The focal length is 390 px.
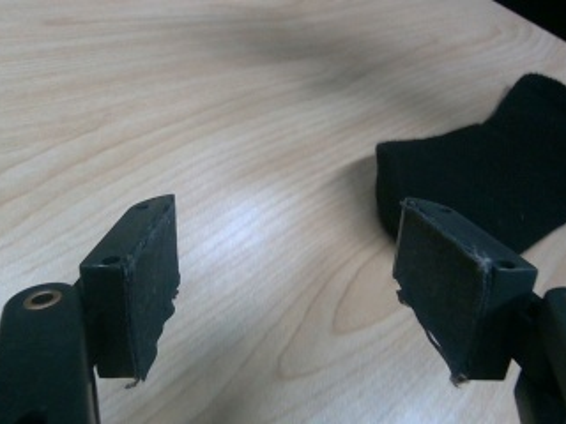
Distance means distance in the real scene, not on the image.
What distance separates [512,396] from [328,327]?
0.236 feet

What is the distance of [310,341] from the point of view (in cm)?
13.6

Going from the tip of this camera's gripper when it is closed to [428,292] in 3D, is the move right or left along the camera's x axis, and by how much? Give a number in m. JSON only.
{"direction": "right", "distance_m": 0.032}

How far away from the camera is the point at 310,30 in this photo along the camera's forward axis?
11.76 inches

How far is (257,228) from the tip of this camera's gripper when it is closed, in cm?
4.8

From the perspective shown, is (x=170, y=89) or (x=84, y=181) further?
(x=170, y=89)

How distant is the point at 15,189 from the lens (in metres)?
0.137

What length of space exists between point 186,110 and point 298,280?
0.106 m

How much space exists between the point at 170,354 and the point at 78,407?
7.7cm

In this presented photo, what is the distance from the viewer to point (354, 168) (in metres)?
0.205

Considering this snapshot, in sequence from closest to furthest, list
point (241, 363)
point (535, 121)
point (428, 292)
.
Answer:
point (428, 292) < point (241, 363) < point (535, 121)

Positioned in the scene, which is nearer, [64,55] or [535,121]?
[64,55]

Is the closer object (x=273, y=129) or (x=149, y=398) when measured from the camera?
(x=149, y=398)

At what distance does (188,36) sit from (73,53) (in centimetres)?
7.4

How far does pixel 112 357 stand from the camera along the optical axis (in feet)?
0.226

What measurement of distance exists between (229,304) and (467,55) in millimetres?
340

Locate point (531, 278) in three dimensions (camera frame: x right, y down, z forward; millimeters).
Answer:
(44, 12, 72)

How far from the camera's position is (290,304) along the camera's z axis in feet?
0.468

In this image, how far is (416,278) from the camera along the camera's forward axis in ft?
0.309

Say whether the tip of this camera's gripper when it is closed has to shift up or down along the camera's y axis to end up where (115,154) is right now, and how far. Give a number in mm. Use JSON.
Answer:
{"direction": "up", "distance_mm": 33}

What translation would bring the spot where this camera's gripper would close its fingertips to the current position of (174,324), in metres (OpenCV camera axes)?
(-0.037, 0.030, 0.011)

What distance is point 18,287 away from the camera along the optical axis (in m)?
0.116

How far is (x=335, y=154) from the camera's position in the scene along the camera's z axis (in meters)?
0.208

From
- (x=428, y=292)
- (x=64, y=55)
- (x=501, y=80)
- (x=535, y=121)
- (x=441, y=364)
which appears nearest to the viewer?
(x=428, y=292)

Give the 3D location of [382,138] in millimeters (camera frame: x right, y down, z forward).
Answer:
(58, -43, 232)

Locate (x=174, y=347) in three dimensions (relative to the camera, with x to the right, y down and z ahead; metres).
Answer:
(-0.035, 0.043, 0.120)

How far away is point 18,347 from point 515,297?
0.083 m
